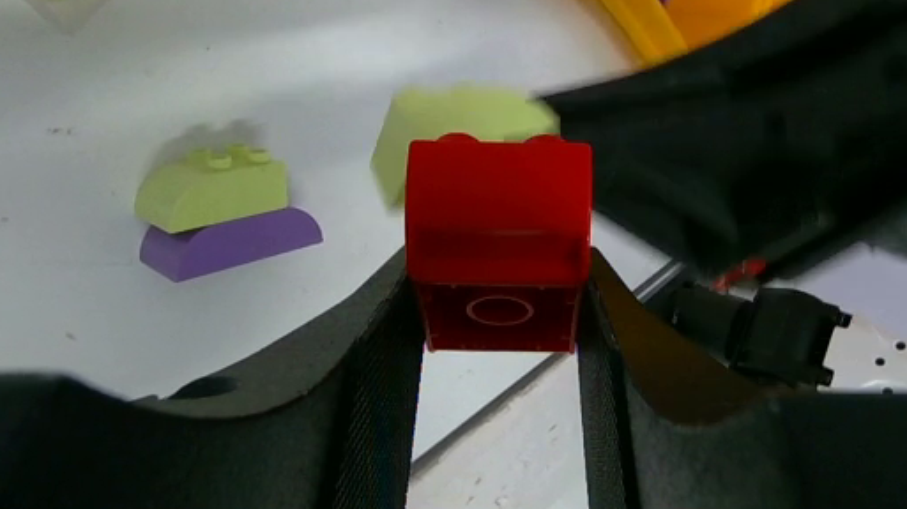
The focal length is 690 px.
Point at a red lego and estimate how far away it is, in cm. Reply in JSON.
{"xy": [499, 212], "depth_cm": 11.4}
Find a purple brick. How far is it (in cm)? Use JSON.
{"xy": [204, 251], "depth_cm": 25.6}
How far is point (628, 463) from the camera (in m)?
0.07
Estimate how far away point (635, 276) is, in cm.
57.8
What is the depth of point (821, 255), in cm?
20.7
